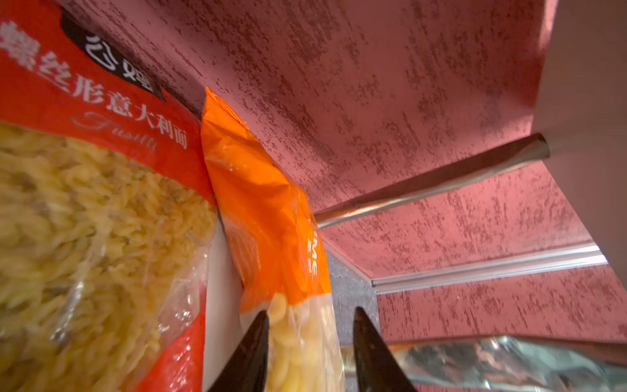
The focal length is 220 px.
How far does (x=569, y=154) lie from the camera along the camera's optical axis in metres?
0.177

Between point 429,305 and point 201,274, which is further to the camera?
point 429,305

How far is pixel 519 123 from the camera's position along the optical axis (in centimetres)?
25.7

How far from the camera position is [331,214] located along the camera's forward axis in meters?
0.308

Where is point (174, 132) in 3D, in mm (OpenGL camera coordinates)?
(-82, 35, -132)

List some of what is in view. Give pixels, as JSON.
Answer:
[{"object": "orange macaroni bag", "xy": [265, 203]}]

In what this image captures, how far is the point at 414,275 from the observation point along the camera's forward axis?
2.061ft

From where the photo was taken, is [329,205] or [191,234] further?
[329,205]

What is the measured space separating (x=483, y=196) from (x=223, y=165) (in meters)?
0.402

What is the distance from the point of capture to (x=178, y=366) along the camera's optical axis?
0.125m

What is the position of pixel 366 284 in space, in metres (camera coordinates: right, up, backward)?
(0.151, -0.227, -0.596)

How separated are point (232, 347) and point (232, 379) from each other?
143 mm

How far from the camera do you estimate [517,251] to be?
50.6 centimetres

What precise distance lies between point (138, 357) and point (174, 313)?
0.023m

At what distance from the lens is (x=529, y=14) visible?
7.23 inches

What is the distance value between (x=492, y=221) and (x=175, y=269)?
0.510m

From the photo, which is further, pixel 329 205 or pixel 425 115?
pixel 329 205

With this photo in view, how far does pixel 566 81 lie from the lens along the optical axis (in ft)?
0.510
